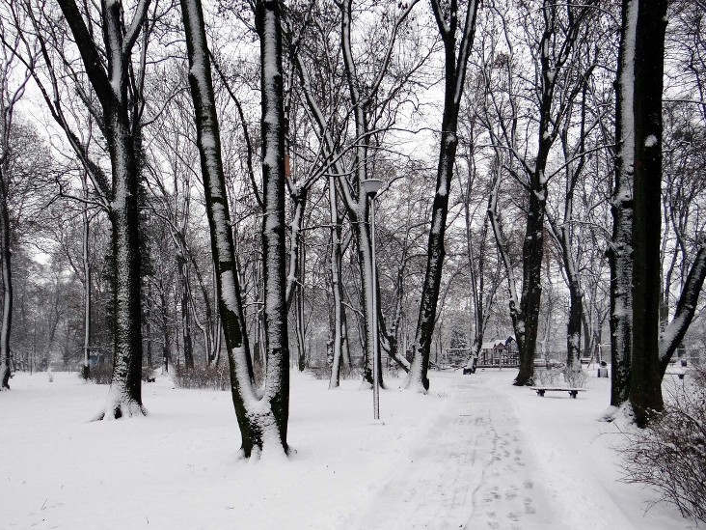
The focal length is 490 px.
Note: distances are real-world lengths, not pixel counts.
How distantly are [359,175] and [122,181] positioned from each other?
7836 millimetres

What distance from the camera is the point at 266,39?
6.66 meters

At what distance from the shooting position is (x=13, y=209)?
19971mm

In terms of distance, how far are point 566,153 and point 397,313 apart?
1095cm

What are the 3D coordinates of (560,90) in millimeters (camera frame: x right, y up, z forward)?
(7820, 6561, 18394)

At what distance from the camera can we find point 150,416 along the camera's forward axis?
9.87m

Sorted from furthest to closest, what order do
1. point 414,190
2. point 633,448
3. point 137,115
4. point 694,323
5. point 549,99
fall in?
point 694,323
point 414,190
point 549,99
point 137,115
point 633,448

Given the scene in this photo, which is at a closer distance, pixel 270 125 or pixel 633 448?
pixel 633 448

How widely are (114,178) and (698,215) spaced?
28796 mm

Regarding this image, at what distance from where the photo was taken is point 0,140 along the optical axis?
18.2m

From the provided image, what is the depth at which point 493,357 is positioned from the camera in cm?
3923

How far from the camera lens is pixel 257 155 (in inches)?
706

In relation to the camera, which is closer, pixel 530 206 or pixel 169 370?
pixel 530 206

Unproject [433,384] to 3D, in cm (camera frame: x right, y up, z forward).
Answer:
(311, -461, 1894)

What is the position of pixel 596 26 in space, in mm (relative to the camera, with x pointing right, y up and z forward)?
(7631, 7458, 15303)

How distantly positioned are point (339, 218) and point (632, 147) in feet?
36.3

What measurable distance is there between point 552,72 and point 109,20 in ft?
44.6

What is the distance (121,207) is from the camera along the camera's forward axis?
32.3 feet

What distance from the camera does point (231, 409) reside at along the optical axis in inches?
445

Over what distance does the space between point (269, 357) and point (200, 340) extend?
54160 millimetres

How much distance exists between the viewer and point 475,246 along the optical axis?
31.1 meters

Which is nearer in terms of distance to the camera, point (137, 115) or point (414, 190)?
point (137, 115)

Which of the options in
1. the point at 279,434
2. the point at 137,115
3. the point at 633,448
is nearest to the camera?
the point at 633,448
